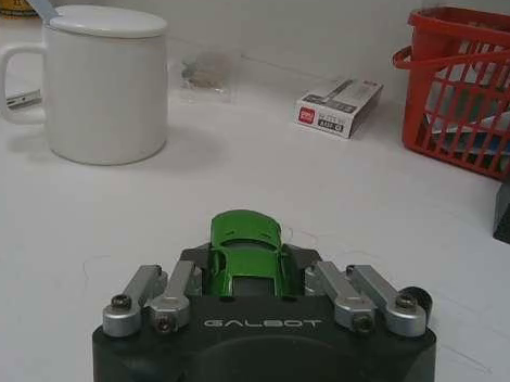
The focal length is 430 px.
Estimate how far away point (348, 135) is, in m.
0.396
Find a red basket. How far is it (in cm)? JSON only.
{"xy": [488, 89], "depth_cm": 32.3}
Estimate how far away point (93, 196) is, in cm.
26.7
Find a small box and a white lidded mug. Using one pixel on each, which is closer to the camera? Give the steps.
Small box: at (339, 106), depth ~ 40.8 cm
White lidded mug: at (106, 81), depth ~ 27.5 cm
Depths: 27.5 < 40.8
Closer: white lidded mug
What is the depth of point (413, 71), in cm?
35.6
